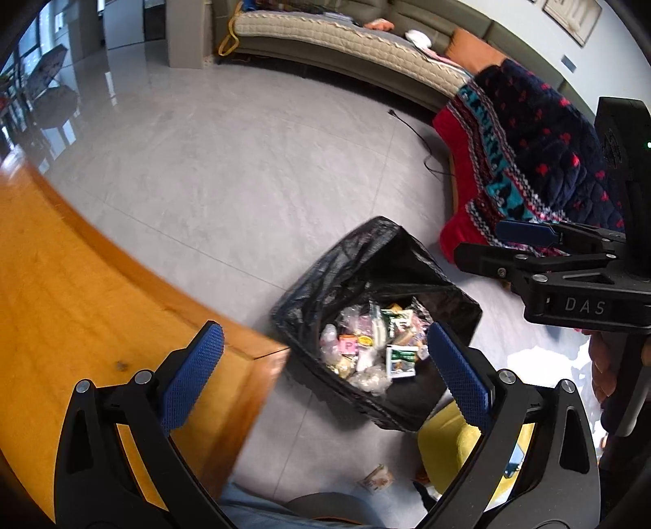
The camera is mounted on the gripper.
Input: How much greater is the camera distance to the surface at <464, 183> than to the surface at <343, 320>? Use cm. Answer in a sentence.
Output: The gap is 21.7 centimetres.
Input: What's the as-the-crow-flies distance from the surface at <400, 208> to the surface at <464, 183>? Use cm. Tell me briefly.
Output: Just about 26.4 centimetres.
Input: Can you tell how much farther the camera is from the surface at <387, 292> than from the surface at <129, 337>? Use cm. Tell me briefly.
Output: By about 44.0 centimetres.
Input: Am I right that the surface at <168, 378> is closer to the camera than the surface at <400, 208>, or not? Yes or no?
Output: Yes.
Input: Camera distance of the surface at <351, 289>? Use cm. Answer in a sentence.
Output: I'd say 60.7 centimetres.
